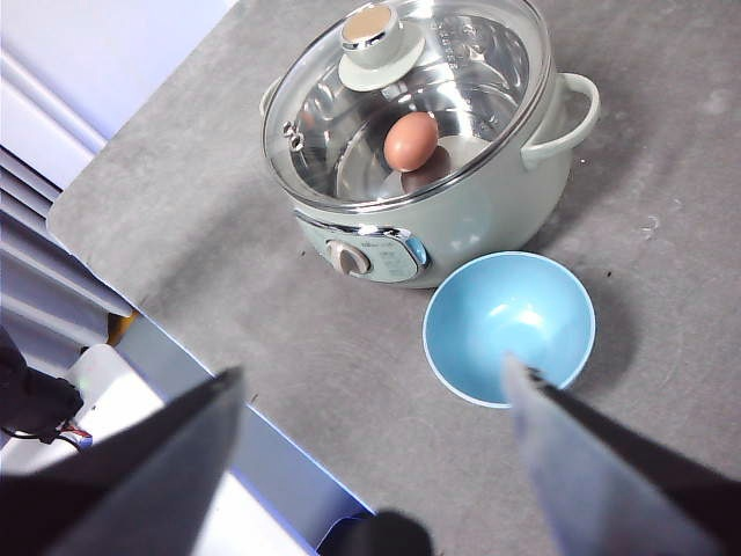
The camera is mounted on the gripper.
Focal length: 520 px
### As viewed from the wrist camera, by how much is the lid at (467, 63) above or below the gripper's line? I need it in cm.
up: 8.1

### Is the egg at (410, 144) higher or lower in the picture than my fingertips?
higher

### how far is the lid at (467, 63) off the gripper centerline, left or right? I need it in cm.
right: 7.7

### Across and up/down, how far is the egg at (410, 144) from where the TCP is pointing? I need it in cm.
right: 2.7; up: 1.6

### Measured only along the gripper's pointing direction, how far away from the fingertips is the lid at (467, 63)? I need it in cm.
37.8

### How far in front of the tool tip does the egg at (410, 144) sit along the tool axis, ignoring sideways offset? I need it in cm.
34.7

